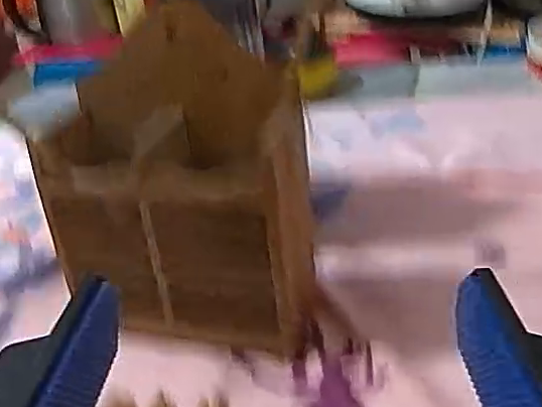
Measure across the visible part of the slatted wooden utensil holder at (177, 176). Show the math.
True size ≈ 19.1 cm
Edges: (155, 10), (186, 337)
Apparent size = sqrt((186 - 155)^2 + (337 - 10)^2) = 328 px
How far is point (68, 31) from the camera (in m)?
1.092
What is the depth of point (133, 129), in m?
0.373
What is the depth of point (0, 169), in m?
0.621
